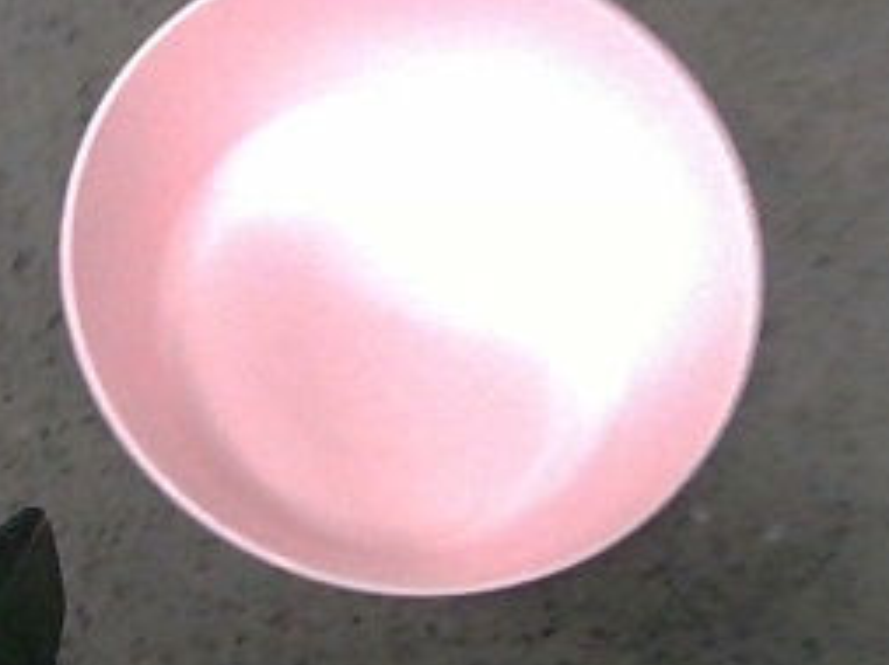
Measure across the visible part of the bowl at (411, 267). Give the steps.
Physical size: about 12.1 cm
Edges: (61, 266), (761, 266)
Apparent size = 761 - 61 = 700 px
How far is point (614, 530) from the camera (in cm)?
23.0
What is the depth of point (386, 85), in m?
0.282
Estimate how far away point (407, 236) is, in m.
0.286
